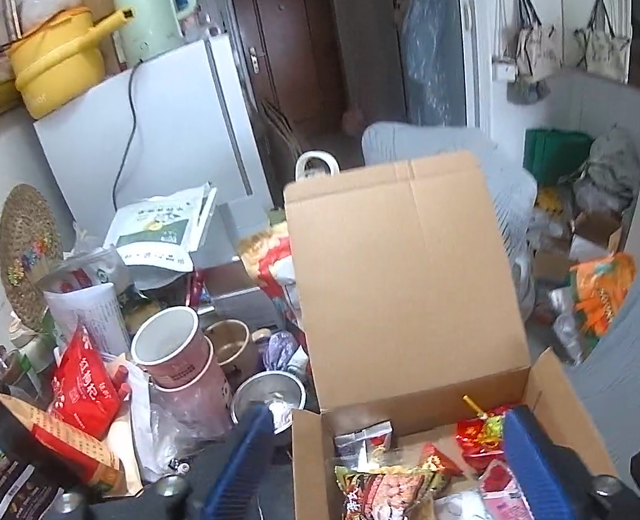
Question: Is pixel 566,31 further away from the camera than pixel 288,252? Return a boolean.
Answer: True

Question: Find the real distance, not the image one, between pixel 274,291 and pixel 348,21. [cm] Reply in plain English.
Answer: Approximately 329.8cm.

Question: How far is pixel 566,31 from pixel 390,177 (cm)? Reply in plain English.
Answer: Roughly 200.8cm in a straight line.

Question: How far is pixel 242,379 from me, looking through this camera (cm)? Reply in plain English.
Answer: Pixel 242,379 sits about 50.5cm away.

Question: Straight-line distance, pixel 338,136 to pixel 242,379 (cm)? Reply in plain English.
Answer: 317.9cm or so.

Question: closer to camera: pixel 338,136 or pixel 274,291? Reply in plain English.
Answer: That would be pixel 274,291.

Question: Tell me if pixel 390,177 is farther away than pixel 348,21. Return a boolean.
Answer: False

